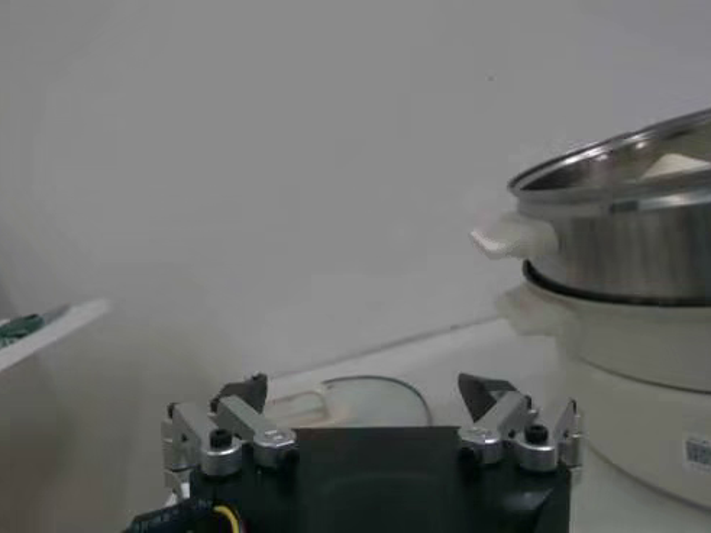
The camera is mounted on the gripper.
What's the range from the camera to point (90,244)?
28.3 inches.
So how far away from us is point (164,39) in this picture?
25.4 inches.
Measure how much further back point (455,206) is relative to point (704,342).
16.1 inches.
